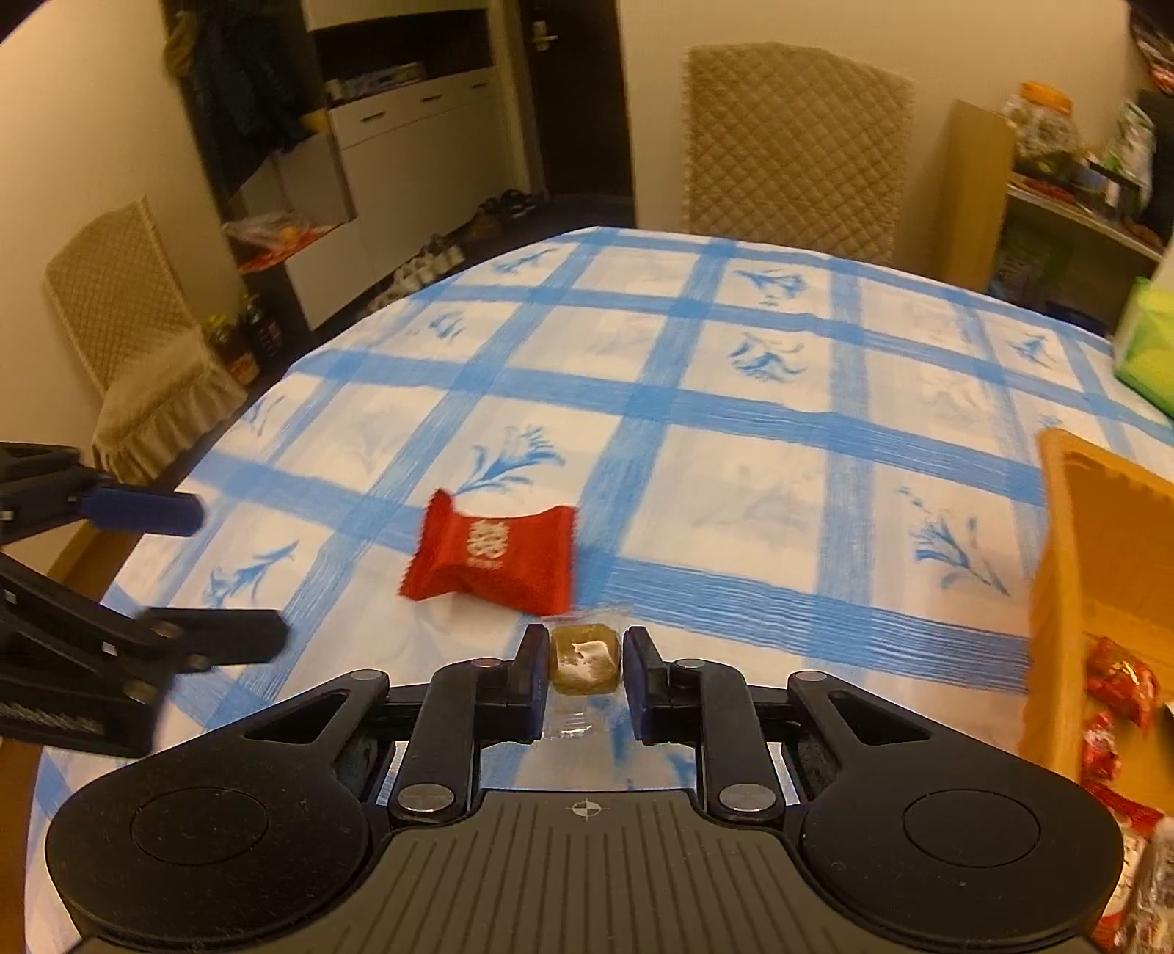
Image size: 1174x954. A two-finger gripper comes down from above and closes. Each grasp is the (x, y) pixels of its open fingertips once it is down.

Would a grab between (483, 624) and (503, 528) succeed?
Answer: Yes

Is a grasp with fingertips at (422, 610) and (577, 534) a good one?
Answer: No

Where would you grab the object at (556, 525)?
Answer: [[482, 649], [517, 506]]

